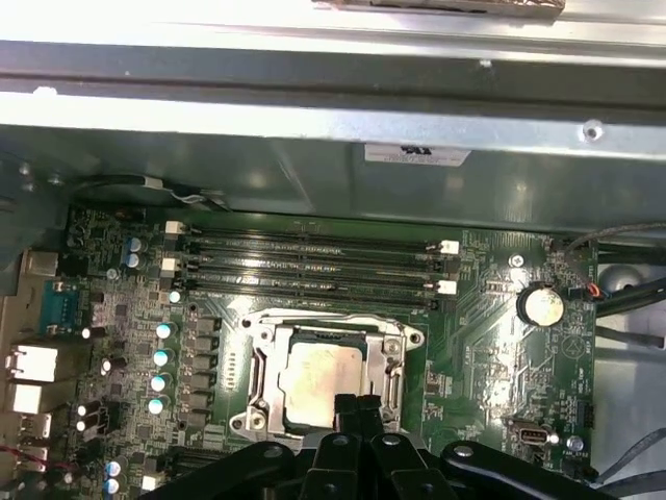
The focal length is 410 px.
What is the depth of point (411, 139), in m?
0.084
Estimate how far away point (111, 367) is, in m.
0.224
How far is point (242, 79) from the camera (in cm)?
8.7
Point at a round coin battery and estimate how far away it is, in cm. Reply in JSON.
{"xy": [540, 304], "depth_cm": 21.8}
